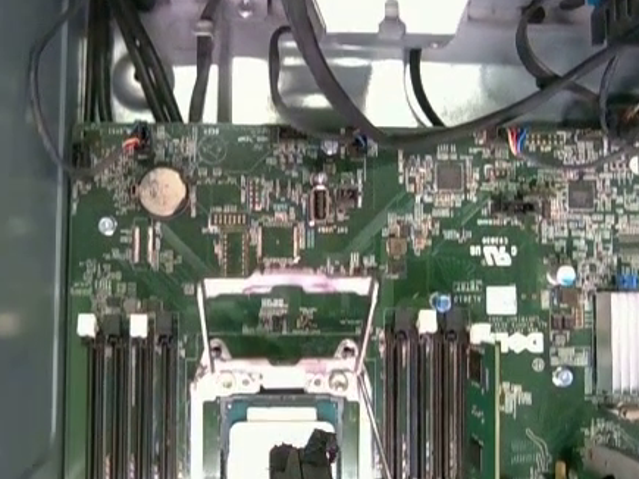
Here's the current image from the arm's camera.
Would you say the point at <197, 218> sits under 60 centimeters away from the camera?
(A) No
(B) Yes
B

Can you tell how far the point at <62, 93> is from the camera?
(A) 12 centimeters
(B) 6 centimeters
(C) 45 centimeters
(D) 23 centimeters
D

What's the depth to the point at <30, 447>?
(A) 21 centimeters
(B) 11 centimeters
A

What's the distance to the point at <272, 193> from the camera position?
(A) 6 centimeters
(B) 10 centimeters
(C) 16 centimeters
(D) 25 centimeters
D

